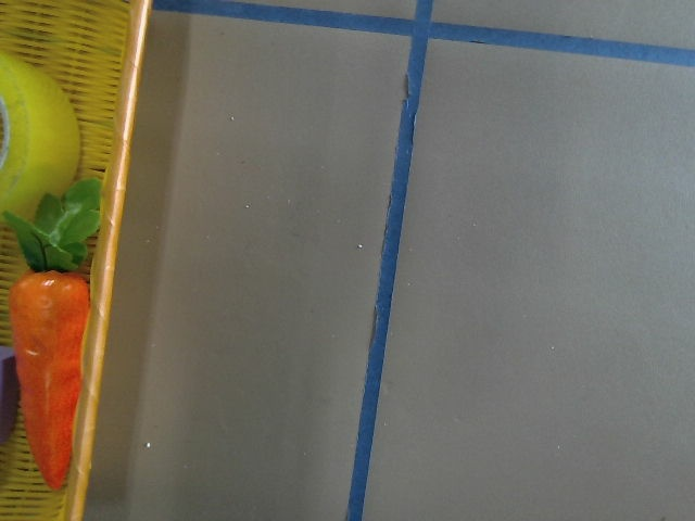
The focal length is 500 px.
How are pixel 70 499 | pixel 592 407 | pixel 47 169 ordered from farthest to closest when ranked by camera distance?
pixel 592 407
pixel 47 169
pixel 70 499

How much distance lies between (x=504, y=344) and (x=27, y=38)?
1.201 ft

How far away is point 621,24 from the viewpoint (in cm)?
30.8

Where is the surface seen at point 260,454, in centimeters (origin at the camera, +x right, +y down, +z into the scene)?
(-5.8, 12.9, 33.0)

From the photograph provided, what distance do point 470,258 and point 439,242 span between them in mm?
22

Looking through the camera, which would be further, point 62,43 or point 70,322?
point 62,43

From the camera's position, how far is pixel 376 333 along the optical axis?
1.062 ft

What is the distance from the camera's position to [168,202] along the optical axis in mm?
327

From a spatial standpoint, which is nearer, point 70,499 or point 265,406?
point 70,499

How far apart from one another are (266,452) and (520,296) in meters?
0.193

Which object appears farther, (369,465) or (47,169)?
(369,465)

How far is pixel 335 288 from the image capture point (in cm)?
32.4

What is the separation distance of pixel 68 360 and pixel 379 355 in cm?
19.0

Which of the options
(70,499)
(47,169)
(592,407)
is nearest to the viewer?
(70,499)

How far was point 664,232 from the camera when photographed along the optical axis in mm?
311

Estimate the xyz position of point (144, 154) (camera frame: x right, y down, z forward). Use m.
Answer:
(-0.133, -0.068, 0.327)

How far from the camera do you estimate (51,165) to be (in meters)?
0.298

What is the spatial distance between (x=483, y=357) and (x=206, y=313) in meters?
0.181

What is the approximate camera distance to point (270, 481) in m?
0.330

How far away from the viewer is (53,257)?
293mm

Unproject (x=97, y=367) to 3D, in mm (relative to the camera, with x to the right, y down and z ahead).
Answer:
(-135, 58, 269)

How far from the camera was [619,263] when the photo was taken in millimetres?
313

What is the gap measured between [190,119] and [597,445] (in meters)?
0.333
